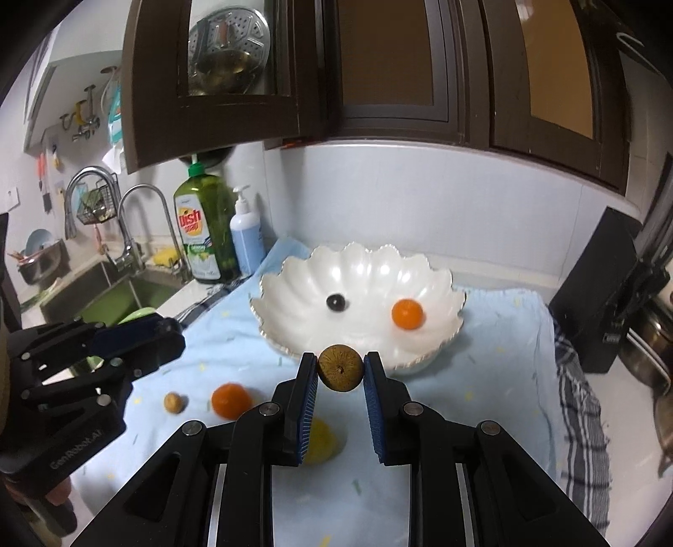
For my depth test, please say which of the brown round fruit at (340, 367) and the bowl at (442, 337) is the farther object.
The bowl

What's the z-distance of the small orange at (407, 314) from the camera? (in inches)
Around 13.4 inches

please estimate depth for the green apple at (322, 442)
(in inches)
Around 7.6 inches

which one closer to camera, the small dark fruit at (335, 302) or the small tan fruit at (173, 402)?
The small tan fruit

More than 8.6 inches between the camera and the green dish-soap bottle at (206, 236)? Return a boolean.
True

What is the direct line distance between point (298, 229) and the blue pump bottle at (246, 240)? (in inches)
Around 4.1 inches

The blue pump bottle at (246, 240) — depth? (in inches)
Around 18.1 inches

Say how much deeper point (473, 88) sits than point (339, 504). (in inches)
Around 5.4 inches

